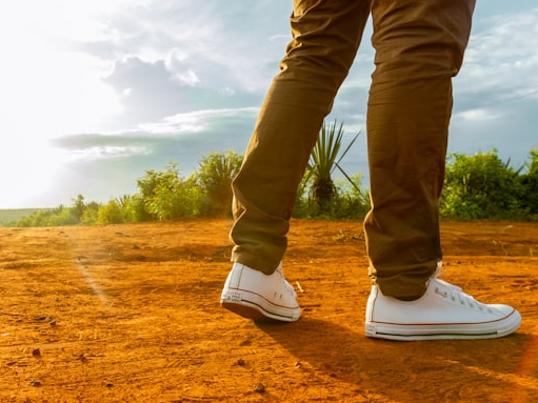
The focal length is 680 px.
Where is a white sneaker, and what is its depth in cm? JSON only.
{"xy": [438, 316], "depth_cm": 122.6}
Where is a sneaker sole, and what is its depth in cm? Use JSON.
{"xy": [444, 330], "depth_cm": 122.8}
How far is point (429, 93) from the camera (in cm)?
114.2
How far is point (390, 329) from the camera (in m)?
1.22
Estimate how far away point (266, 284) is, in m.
1.28
